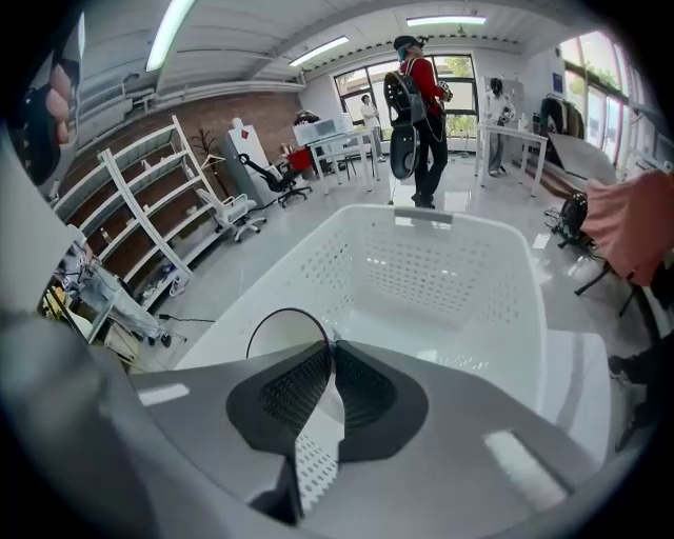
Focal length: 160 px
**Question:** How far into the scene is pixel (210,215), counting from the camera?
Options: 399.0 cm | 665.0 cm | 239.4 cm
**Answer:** 239.4 cm

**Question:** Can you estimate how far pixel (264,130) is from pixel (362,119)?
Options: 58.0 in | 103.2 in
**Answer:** 103.2 in

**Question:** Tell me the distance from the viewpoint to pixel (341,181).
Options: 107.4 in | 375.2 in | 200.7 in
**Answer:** 107.4 in

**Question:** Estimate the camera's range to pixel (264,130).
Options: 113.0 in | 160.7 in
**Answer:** 113.0 in

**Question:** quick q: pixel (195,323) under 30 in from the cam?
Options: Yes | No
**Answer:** No

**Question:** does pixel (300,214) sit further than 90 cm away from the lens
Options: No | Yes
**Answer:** Yes

